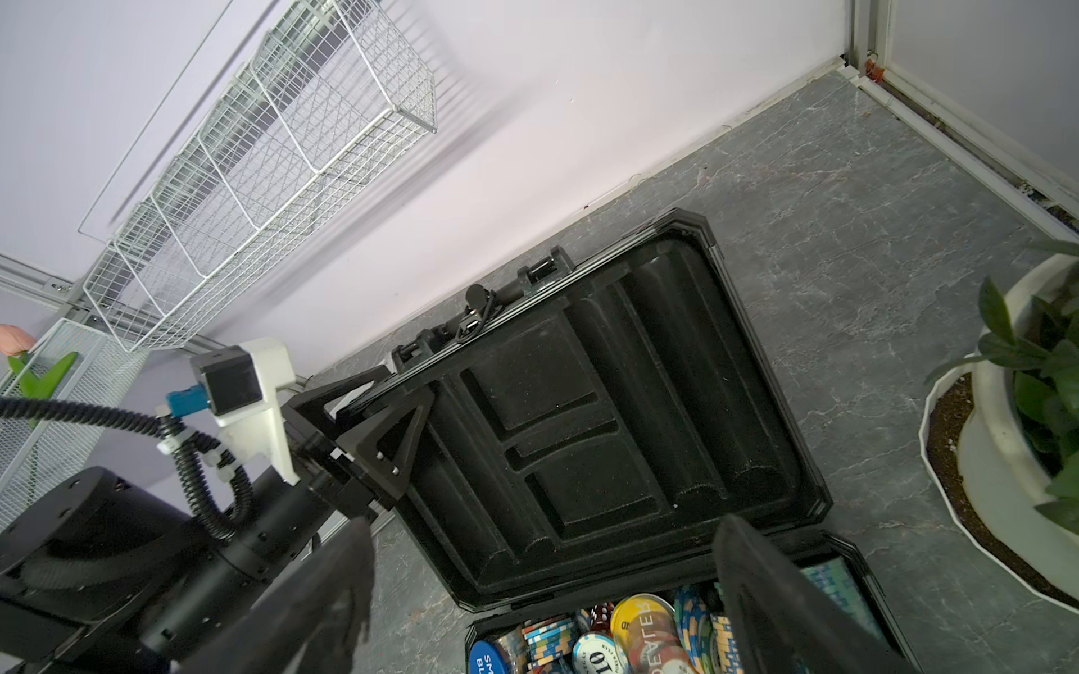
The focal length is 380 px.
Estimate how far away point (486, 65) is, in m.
0.456
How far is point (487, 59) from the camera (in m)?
0.451
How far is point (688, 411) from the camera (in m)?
0.237
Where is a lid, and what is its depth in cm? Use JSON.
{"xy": [608, 422], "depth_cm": 25.1}
